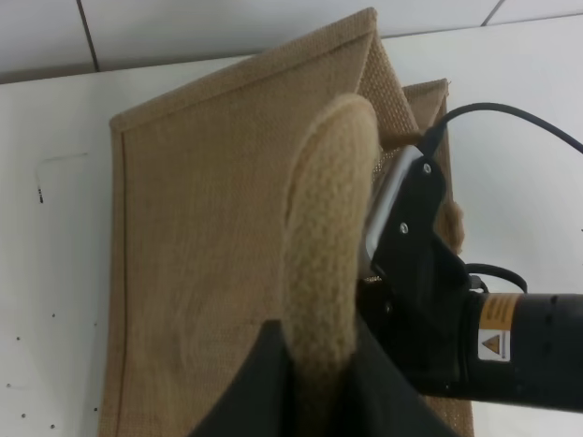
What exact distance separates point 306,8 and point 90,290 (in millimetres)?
304

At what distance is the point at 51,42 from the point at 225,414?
47.2cm

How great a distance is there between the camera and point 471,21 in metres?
0.576

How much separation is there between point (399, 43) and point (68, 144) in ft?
1.056

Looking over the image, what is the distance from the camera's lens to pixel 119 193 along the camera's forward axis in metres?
0.466

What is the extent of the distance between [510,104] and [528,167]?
0.225ft

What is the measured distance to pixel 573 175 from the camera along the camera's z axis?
1.827 ft

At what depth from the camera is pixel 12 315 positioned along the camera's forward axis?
0.455 meters

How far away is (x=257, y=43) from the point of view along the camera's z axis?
1.774 feet

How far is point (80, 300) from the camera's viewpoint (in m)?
0.466

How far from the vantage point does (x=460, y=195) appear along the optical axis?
1.739ft

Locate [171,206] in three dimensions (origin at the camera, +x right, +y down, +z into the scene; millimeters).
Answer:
(-88, -9, 421)

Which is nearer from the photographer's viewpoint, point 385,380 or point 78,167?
point 385,380

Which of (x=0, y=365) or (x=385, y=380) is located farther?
(x=0, y=365)

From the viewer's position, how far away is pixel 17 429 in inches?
17.27

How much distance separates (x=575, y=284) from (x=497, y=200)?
10.5 centimetres

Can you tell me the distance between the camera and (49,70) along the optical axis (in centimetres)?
51.6

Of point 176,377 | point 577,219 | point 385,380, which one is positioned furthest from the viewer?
point 577,219

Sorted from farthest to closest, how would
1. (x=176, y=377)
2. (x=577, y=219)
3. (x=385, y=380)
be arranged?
(x=577, y=219) > (x=176, y=377) > (x=385, y=380)

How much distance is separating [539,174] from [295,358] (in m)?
0.514

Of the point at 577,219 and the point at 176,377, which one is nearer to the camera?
the point at 176,377

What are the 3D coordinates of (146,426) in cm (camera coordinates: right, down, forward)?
(-10.3, 14.7, 40.6)

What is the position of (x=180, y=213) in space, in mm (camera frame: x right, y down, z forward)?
(-81, -3, 414)
